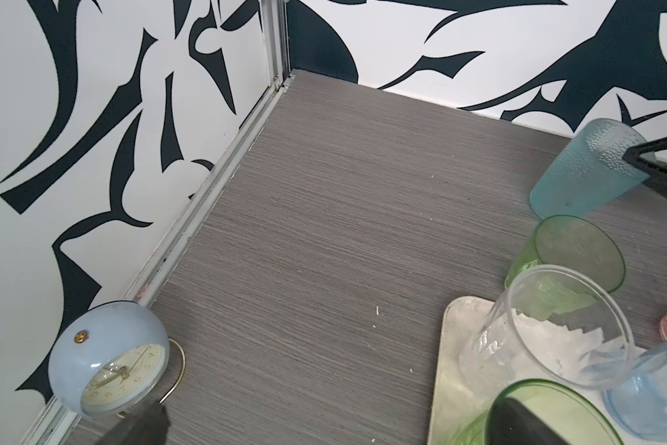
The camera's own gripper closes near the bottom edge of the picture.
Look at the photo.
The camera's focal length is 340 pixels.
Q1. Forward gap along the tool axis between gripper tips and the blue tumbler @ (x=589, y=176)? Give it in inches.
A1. Looks like 11.8 inches.

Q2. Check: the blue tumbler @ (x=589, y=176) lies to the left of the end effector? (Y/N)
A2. N.

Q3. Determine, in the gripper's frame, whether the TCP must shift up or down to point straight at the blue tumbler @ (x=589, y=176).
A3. The gripper should go down.

